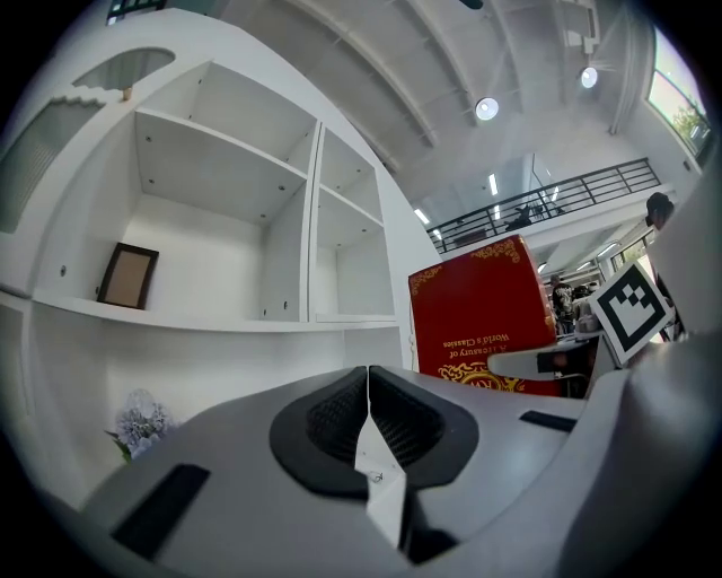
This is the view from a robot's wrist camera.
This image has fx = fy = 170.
**Question:** what depth is the book at
Use a full sentence.
**Answer:** From the viewpoint of this photo, the book is 6.8 in away.

**Question:** Who's closer to the camera, the point at (470, 298) or the point at (437, 217)? Use a full sentence.
**Answer:** Measured from the camera, the closer of the point at (470, 298) and the point at (437, 217) is the point at (470, 298).

